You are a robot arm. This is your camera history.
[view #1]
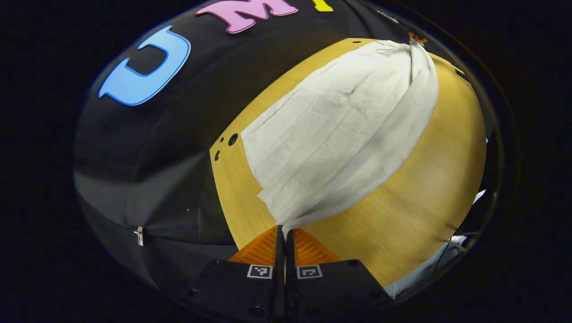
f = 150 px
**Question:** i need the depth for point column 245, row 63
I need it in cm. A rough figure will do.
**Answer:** Estimated at 39 centimetres.

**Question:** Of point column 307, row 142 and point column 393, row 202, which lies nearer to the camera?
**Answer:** Point column 393, row 202.

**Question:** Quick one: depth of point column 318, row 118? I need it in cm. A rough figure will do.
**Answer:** Looks like 32 centimetres.

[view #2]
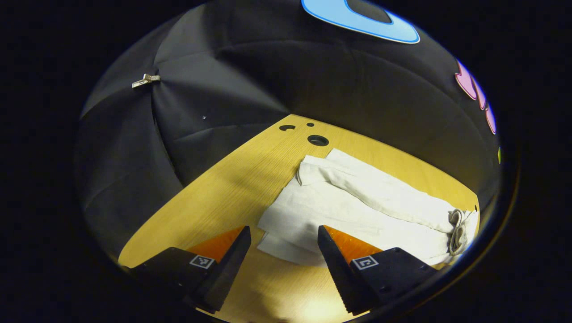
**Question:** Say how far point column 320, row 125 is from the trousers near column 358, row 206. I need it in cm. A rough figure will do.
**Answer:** Somewhere around 33 centimetres.

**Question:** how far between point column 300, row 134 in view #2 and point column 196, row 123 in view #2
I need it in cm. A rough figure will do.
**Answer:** 40 centimetres

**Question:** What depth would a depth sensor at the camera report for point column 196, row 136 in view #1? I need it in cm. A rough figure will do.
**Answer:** Roughly 51 centimetres.

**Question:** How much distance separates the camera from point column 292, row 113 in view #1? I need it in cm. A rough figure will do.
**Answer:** The camera is 38 centimetres from point column 292, row 113 in view #1.

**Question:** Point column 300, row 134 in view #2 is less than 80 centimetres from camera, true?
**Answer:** Yes

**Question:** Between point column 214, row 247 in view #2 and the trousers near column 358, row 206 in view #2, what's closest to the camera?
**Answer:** Point column 214, row 247 in view #2, by the look of it.

